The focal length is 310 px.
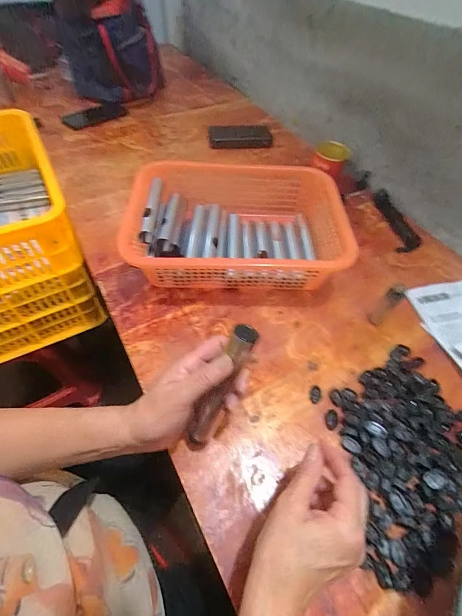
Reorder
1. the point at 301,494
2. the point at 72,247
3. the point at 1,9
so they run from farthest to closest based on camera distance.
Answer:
1. the point at 1,9
2. the point at 72,247
3. the point at 301,494

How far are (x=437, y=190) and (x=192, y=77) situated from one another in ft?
2.553

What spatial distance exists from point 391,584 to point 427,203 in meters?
0.577

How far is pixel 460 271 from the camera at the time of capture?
53.5cm

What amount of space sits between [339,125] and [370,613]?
0.832 m

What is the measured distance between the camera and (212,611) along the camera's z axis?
378 millimetres

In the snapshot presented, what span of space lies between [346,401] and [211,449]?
0.179 m

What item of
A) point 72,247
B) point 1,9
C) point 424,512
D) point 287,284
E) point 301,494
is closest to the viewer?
point 301,494

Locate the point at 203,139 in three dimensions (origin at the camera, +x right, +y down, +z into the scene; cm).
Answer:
(-6.7, -41.1, 76.2)

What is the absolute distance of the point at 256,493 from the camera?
335 mm

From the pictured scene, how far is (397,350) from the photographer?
445 mm

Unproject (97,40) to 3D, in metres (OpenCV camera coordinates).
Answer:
(-0.297, -0.593, 0.692)

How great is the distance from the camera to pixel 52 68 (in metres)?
0.822

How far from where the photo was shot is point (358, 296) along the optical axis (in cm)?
50.5

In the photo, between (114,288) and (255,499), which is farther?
(114,288)

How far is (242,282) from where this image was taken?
1.584 ft

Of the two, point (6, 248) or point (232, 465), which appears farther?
point (6, 248)

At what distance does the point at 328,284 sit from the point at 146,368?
1.039ft

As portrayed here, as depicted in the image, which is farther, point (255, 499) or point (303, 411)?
point (303, 411)

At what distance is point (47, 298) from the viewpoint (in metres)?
0.610

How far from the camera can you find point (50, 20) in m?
0.721

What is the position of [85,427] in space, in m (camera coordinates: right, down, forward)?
(-0.138, 0.113, 0.295)

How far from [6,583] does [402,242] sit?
666mm
